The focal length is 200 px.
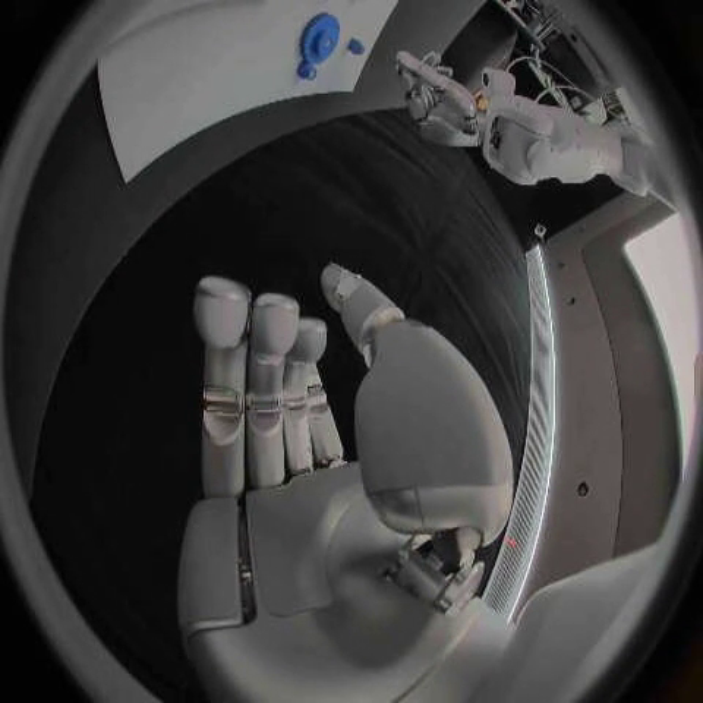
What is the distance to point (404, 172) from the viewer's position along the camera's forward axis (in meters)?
0.960

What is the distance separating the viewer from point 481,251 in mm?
1285

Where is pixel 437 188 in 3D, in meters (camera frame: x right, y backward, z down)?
(0.644, -1.118, -0.922)

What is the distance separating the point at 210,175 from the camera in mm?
180

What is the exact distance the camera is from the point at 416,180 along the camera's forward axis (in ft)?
3.295

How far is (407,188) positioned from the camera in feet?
3.086

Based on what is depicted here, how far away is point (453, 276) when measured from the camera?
39.81 inches

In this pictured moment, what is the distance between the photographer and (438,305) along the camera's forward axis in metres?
0.908

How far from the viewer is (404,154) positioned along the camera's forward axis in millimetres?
1006

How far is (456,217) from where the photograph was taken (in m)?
1.169
